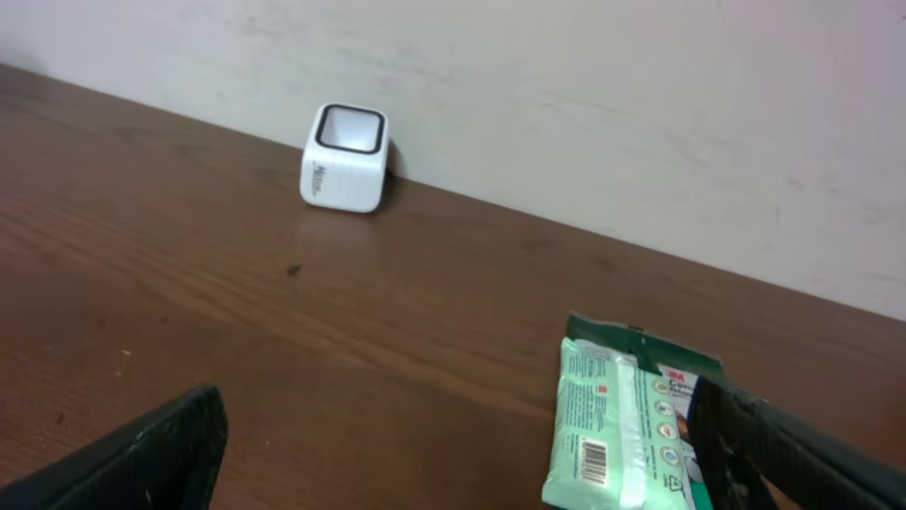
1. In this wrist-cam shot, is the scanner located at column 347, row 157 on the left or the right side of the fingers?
Left for the scanner located at column 347, row 157.
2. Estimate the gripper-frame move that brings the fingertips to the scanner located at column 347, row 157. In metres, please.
Using the gripper's own axes, the move from the fingertips to the scanner located at column 347, row 157 is 0.111 m to the left, 0.040 m down and 0.416 m forward.
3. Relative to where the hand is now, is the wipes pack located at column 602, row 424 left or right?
Right, judging by the image.
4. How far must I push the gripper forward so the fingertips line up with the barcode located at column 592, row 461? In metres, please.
0.120 m in the pointing direction.
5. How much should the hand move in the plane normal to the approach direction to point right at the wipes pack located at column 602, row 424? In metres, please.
Move 0.096 m to the right and 0.147 m down.
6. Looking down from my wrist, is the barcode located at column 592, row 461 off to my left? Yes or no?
No.
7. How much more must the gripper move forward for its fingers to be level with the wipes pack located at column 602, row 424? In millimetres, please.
Approximately 146 mm.
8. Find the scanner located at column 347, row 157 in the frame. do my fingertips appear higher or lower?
The fingertips are lower in the frame.
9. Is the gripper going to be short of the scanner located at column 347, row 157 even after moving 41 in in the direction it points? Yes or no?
No.
